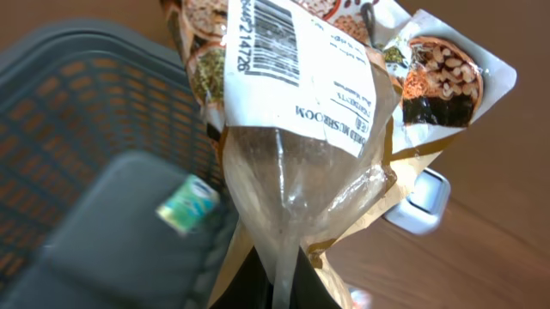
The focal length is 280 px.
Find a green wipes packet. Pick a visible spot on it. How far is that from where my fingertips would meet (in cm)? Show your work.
Where the fingertips would meet: at (273, 253), depth ≈ 9.5 cm
Green wipes packet: at (193, 201), depth ≈ 39.1 cm
Ahead = object depth − fingertip depth = 39.1 − 9.5 = 29.6 cm
Right of the fingertips ≈ -11.4 cm
Down from the fingertips ≈ 3.1 cm
Total distance = √(ahead² + right² + down²) = √(29.6² + (-11.4)² + 3.1²) = 31.9 cm
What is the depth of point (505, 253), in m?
0.657
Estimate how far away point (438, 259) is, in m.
0.606
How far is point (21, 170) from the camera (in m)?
0.324
